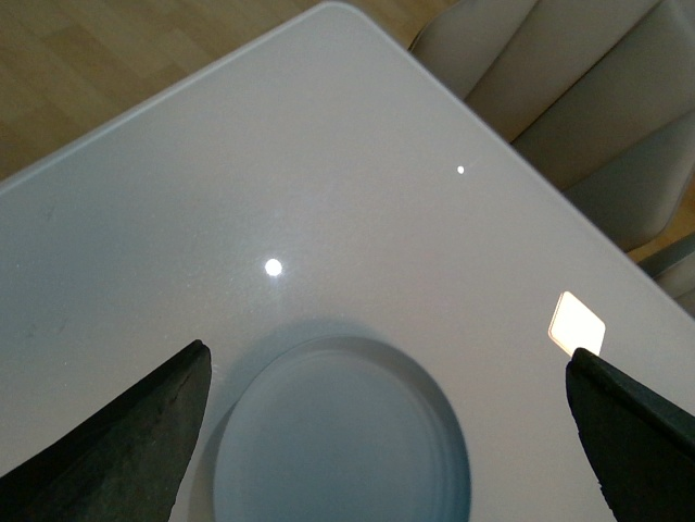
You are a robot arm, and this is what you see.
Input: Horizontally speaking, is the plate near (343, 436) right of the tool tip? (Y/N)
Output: N.
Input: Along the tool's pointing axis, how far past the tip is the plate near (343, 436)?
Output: Approx. 14.6 centimeters.
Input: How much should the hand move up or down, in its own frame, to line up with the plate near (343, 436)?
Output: 21.0 centimeters down.
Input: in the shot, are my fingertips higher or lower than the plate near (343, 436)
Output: Higher.
